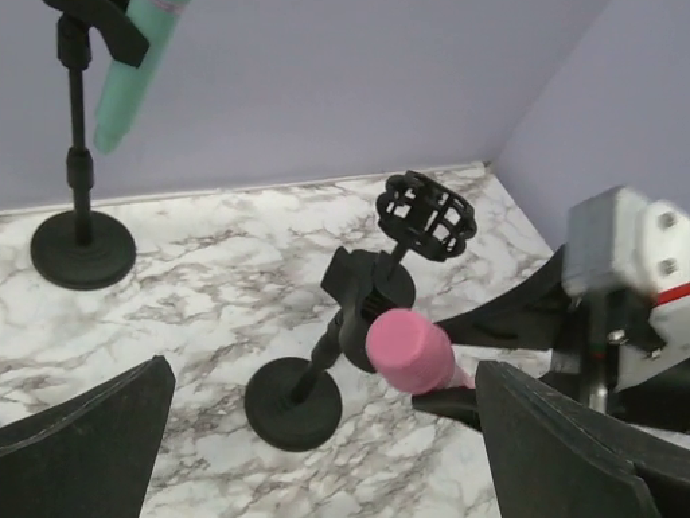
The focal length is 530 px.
(1) If this photo were cropped to just its right half, would most of the microphone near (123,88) survive the crop? Format: JSON
Solution: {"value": "no"}
(2) If the arm is centered on the pink mic and needs to be centered on the microphone, does it move left or right in the camera view? Format: JSON
Solution: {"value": "left"}
(3) If a photographer sorted just the microphone and the pink mic into near and far layers, would the pink mic go in the foreground or the background? Format: JSON
Solution: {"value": "the foreground"}
(4) To bring the camera into contact with one of the microphone or the pink mic, which needs more travel? Format: JSON
Solution: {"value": "the microphone"}
